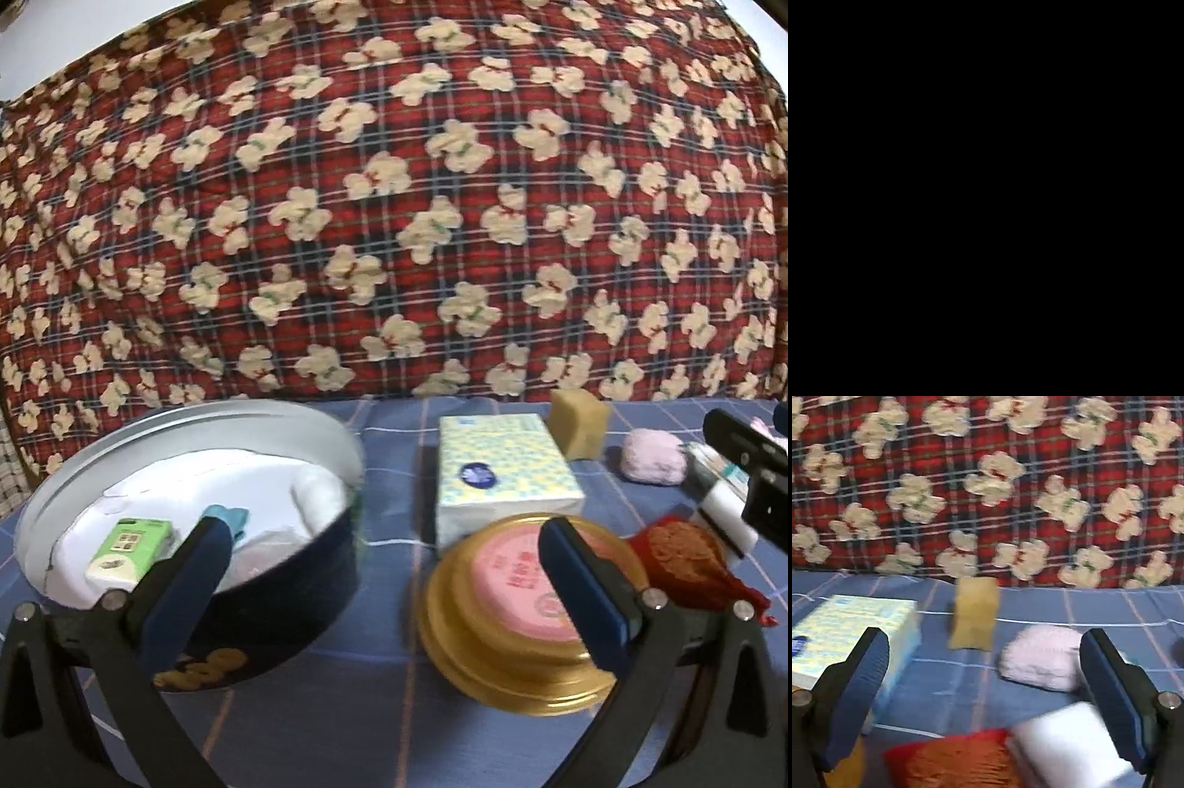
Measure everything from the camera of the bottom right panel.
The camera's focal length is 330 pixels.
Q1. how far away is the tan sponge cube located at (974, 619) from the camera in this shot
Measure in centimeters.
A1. 30.3 centimeters

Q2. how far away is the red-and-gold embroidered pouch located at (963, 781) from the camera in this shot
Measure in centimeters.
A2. 13.9 centimeters

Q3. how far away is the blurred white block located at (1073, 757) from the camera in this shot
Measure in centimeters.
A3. 14.8 centimeters

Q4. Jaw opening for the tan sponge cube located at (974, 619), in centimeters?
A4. 4.1 centimeters

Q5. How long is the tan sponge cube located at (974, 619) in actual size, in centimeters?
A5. 7.4 centimeters

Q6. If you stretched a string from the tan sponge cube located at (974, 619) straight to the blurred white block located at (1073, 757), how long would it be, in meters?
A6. 0.172 meters

